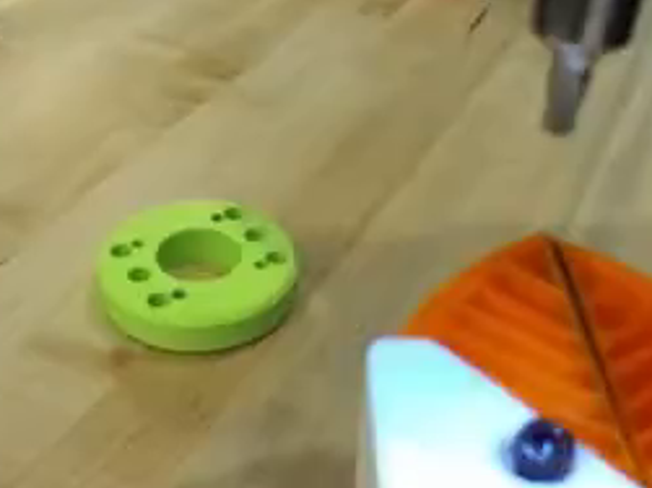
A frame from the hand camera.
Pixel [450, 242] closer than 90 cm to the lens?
Yes.
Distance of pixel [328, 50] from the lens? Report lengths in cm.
63.4
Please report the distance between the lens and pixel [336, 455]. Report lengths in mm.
364
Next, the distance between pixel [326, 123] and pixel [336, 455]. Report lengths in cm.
24.8
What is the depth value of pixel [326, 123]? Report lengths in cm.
55.9
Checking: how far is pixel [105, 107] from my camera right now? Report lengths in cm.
55.7
